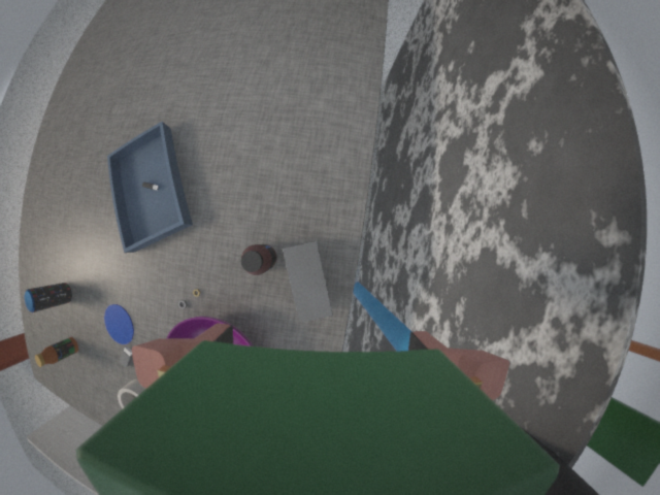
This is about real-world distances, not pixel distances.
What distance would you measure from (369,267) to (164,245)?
858 mm

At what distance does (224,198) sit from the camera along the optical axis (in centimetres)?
43.8

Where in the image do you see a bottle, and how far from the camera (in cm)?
[258,259], 35.2 cm

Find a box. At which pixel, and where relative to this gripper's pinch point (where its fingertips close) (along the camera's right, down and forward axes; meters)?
(307, 282), offset (-0.027, -0.002, 0.239)

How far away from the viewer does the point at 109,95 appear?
409 mm

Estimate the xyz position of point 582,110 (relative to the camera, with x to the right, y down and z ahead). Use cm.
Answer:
(27.1, -14.7, 15.9)

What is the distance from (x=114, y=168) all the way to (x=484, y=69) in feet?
2.48

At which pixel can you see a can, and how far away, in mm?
[47,296], 332 mm

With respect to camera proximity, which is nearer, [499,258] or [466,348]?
[499,258]

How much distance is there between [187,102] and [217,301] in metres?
0.41

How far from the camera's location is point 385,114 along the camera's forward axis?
1218mm

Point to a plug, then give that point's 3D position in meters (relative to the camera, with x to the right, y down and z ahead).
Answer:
(126, 357), at (-0.448, 0.242, 0.418)

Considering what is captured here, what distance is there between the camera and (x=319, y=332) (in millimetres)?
455

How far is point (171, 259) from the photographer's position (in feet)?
1.43

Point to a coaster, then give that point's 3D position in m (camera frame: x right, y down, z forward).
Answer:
(119,324), at (-0.461, 0.168, 0.425)

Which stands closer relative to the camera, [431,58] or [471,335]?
[471,335]

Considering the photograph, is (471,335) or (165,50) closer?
(471,335)

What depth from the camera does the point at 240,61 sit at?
0.43m

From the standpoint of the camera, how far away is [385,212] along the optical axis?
100.1cm

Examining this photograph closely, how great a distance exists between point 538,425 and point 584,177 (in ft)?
0.85

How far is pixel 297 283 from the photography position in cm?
37.2

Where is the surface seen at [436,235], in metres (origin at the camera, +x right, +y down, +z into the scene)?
(0.229, -0.025, 0.529)

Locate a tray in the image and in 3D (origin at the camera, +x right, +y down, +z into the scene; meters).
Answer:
(144, 202), at (-0.367, -0.089, 0.425)
